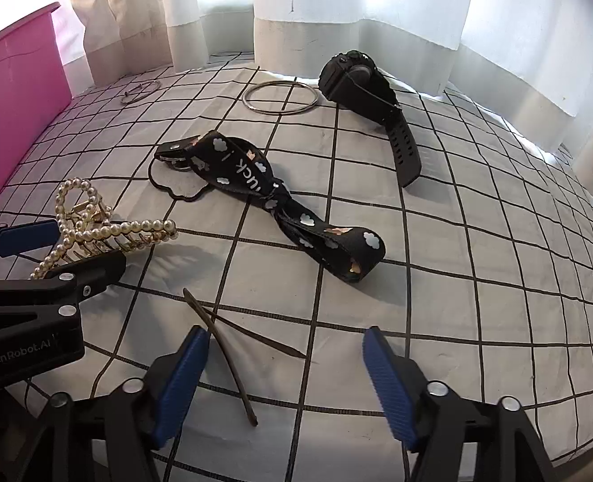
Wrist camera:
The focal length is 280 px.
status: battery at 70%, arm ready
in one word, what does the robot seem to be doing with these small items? sorting
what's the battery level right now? 70%
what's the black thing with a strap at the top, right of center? a wristwatch
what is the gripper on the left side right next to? the pearl hair clip
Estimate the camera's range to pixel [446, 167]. around 19.0 cm
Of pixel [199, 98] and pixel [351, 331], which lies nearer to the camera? pixel [351, 331]
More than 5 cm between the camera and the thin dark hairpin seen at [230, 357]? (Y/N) Y
